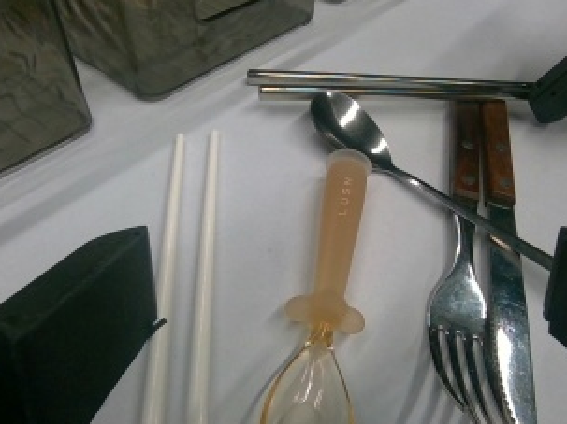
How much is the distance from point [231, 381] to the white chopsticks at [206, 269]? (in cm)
4.2 centimeters
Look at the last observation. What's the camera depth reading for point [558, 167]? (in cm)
21.5 centimeters
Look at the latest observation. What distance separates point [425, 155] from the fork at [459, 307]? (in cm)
9.1 centimeters
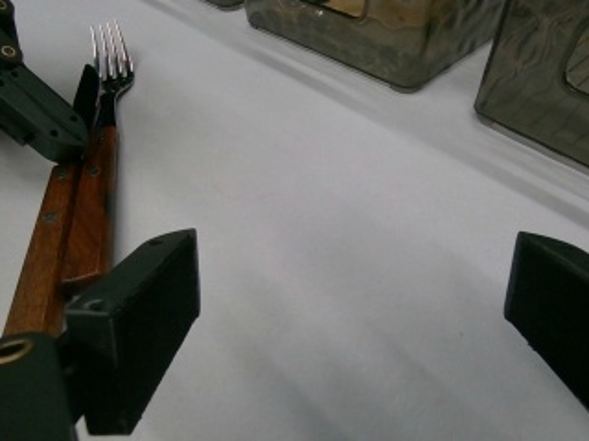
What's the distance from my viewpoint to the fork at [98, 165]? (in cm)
18.8 centimeters
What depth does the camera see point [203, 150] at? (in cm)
20.3 centimeters
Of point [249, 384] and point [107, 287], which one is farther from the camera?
Point [249, 384]
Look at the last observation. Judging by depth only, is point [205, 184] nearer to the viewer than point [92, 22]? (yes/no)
Yes
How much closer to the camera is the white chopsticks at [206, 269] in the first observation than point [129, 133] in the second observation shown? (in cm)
6.4 centimeters
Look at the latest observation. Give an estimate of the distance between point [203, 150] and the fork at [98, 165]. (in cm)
4.8 centimeters
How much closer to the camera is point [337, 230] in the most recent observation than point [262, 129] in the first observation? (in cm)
5.1 centimeters
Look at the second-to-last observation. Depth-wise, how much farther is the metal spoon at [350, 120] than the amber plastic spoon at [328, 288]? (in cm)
5.9 centimeters
